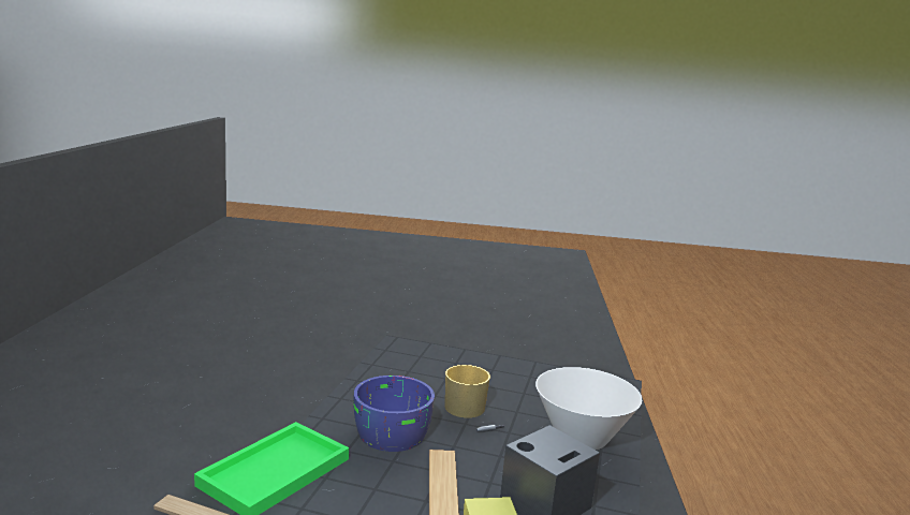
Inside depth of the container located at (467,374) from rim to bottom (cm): 4.4
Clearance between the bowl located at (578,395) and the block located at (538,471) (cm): 5.3
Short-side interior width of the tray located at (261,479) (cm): 7.6
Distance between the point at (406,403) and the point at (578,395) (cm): 23.8
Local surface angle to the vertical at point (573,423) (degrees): 27
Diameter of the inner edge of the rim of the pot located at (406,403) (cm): 9.3
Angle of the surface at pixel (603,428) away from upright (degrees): 27
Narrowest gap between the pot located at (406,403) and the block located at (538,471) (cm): 13.1
